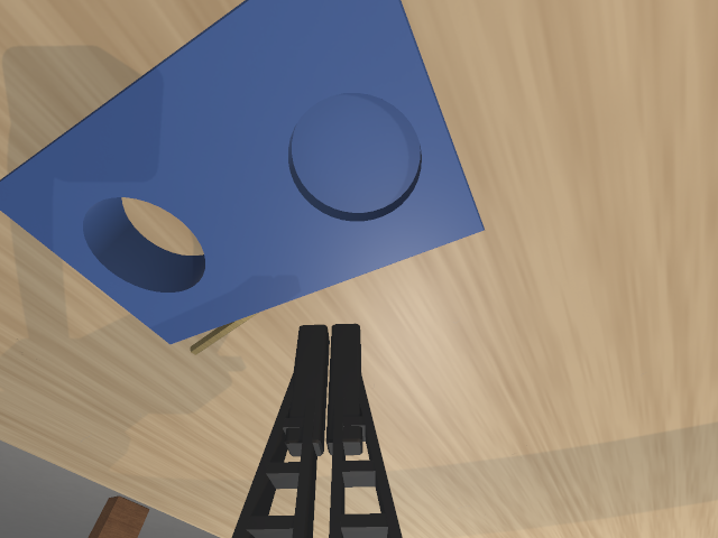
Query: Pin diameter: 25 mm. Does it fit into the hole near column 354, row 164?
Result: Yes.
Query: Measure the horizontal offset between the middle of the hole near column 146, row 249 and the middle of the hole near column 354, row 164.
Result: About 90 mm.
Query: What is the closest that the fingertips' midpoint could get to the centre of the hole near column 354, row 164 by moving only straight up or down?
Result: About 34 mm.
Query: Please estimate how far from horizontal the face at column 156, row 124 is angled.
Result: About 0 degrees.
